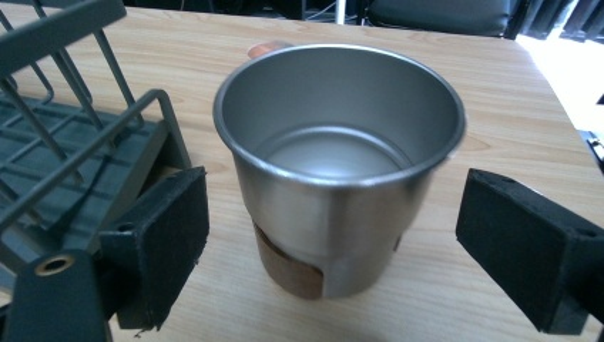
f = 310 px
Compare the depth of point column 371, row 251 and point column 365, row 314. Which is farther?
I think point column 365, row 314.
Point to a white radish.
I can't spot any white radish.
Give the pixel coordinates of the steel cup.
column 341, row 167
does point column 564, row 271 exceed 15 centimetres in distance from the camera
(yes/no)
No
